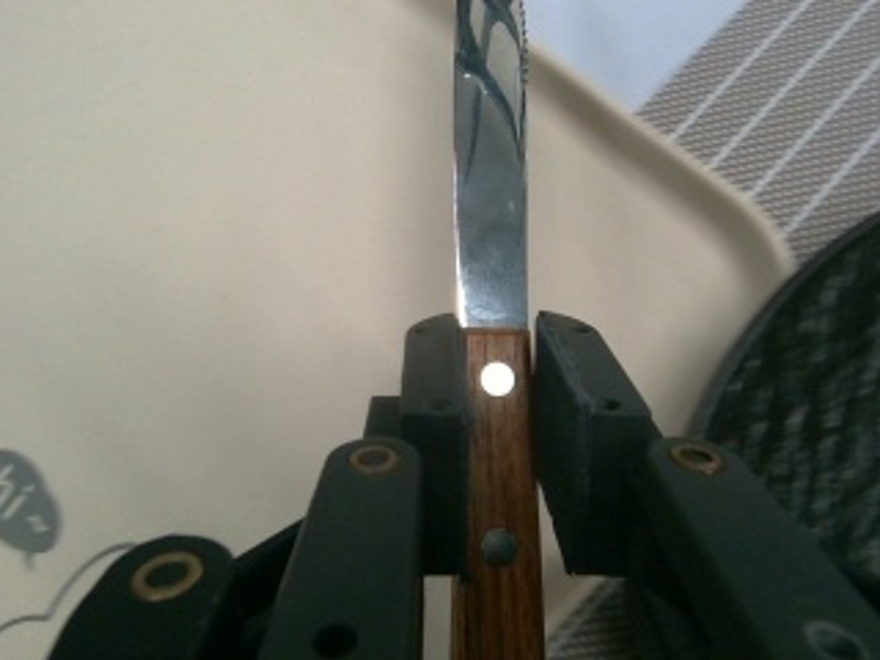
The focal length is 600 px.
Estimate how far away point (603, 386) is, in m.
0.079
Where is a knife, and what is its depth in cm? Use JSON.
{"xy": [496, 603], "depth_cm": 8.1}
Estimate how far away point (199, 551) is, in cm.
5.9
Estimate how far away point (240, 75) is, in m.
0.181
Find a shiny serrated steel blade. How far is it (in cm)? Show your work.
Position in the image: (501, 144)
Edge pixels: (455, 163), (523, 163)
Apparent size = 523 − 455 = 68 px
True size ≈ 1.2 cm
Distance from the camera = focal length × true size / apparent size = 600 × 1.2 / 68 = 10.6 cm
